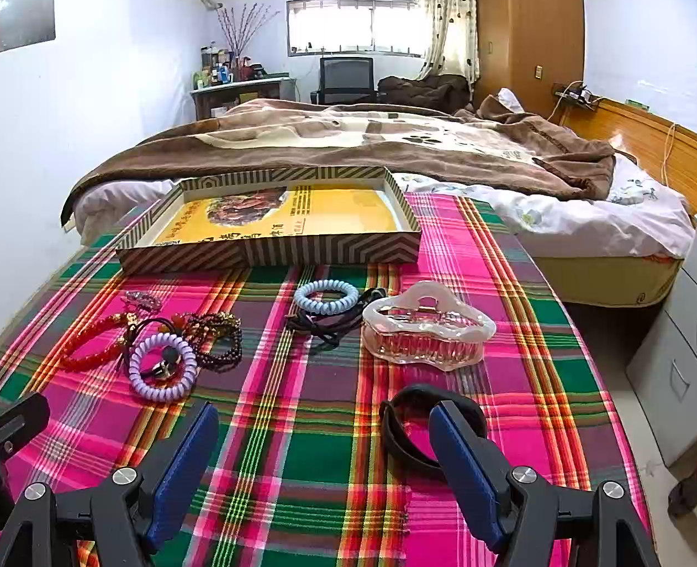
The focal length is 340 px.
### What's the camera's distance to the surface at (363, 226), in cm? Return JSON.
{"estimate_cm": 40.3}

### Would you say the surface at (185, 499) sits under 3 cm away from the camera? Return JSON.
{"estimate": false}

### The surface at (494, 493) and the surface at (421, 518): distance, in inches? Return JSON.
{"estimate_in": 4.0}

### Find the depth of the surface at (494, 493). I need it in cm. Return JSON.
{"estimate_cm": 6.7}

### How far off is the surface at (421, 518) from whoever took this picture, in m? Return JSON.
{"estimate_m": 0.142}

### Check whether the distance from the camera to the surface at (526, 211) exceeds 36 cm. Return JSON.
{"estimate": true}

